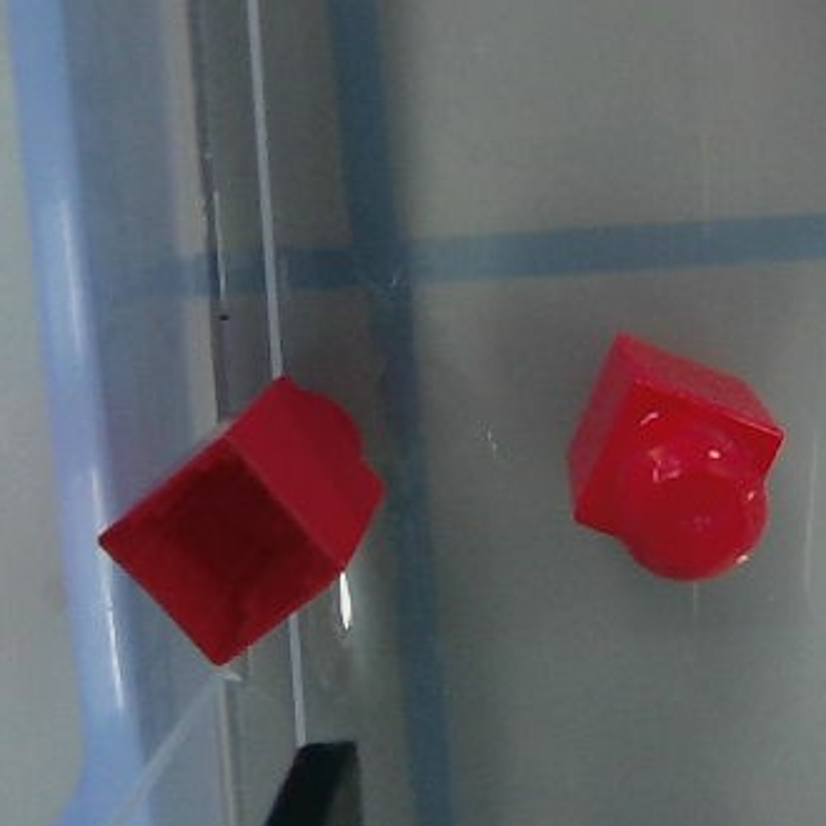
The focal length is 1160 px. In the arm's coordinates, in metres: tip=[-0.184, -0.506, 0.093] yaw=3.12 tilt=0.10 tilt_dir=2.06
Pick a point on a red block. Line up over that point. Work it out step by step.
Red block: pixel (256, 524)
Where the gripper would land: (596, 531)
Error right in the picture ≈ -0.063 m
Error up in the picture ≈ 0.022 m
Picture right, in the arm's axes = (cos(yaw), sin(yaw)) = (cos(3.12), sin(3.12)) = (-1.000, 0.022)
Picture up, in the arm's axes = (-sin(yaw), cos(yaw)) = (-0.022, -1.000)
Move = error right · picture right + error up · picture up = -0.063 · (-1.000, 0.022) + 0.022 · (-0.022, -1.000) = (0.063, -0.023) m
Goal = tip + move = (-0.184, -0.506) + (0.063, -0.023) = (-0.121, -0.529) m
Length of the move = √(0.063² + (-0.023)²) = 0.067 m
Lined up before the move (within 0.02 m)? 0.067 ≥ 0.02, so no
